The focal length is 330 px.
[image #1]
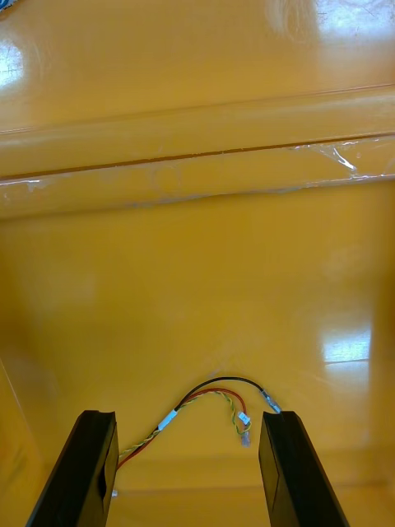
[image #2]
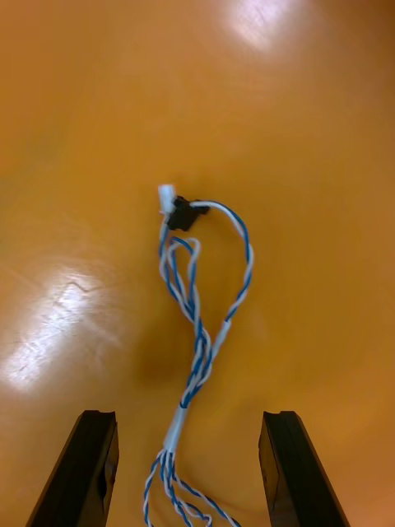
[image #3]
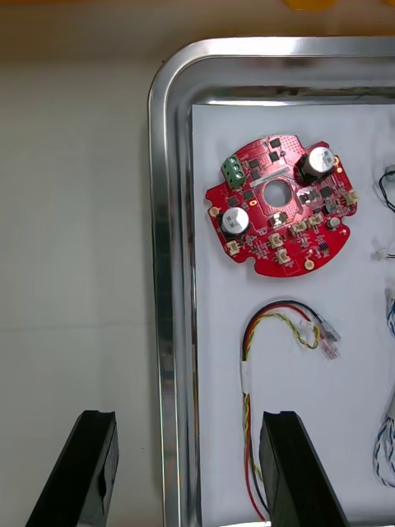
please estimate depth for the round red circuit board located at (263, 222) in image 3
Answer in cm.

20.6 centimetres.

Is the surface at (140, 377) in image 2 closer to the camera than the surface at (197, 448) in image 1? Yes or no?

Yes.

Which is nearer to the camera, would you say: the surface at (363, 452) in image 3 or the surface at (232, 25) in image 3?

The surface at (232, 25) in image 3.

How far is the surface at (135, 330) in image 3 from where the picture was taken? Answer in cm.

22.4 centimetres.

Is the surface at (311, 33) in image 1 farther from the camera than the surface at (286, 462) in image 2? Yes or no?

Yes.

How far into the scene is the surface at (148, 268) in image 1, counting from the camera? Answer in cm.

20.9 centimetres.

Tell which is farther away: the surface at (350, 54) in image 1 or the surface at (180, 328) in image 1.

The surface at (180, 328) in image 1.

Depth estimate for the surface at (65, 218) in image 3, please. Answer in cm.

21.5 centimetres.

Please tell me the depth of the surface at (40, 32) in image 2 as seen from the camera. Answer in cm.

9.1 centimetres.

